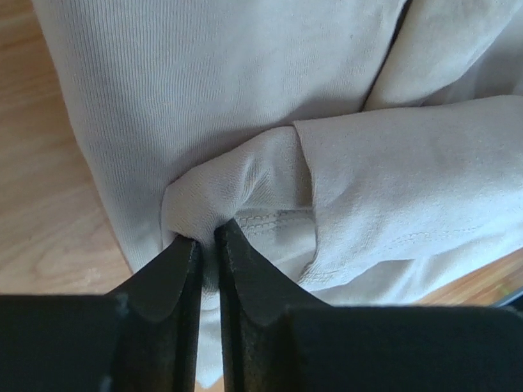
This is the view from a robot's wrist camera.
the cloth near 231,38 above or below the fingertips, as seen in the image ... above
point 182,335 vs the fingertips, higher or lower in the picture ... lower
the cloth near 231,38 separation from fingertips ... 0.07 metres
